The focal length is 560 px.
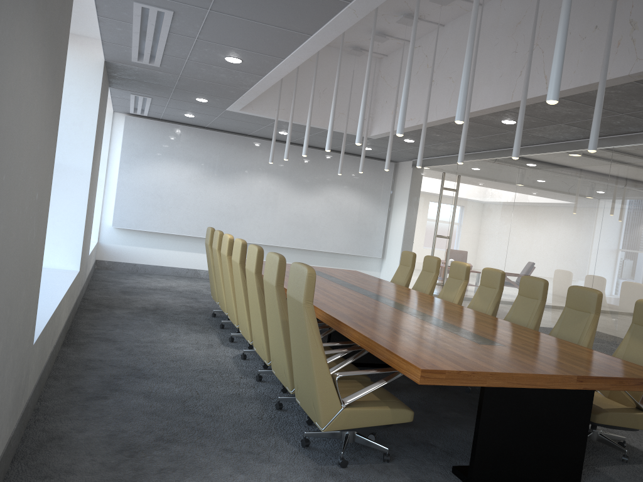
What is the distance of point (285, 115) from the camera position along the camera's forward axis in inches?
405

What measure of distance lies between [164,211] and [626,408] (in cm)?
1013

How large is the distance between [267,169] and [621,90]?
8.68m

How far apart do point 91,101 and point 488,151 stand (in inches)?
281

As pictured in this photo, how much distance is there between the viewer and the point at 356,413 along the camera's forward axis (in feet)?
13.0

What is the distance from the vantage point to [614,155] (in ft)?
26.2

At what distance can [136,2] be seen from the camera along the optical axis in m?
5.11

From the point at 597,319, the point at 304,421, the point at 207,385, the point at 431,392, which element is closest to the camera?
the point at 304,421

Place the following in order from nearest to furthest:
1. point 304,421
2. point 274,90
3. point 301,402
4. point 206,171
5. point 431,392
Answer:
point 301,402, point 304,421, point 431,392, point 274,90, point 206,171

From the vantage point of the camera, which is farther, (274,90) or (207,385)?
(274,90)

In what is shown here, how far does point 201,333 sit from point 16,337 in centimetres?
447

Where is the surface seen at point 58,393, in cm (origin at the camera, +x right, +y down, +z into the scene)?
(-221, 128, 468)

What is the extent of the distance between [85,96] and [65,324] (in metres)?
3.16

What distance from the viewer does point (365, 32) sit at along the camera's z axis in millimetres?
9450

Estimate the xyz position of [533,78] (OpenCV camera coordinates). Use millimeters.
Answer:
(2488, -1906, 6538)

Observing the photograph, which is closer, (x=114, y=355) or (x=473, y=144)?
(x=114, y=355)

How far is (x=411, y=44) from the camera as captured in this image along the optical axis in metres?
5.20

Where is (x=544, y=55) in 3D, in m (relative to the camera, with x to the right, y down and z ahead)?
(2.56, -2.13, 6.40)

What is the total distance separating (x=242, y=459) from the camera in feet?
12.8

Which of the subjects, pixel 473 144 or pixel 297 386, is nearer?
pixel 297 386

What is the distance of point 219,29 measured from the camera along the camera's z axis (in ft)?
18.3

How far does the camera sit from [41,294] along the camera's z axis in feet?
18.8

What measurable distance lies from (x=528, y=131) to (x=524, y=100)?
306 centimetres
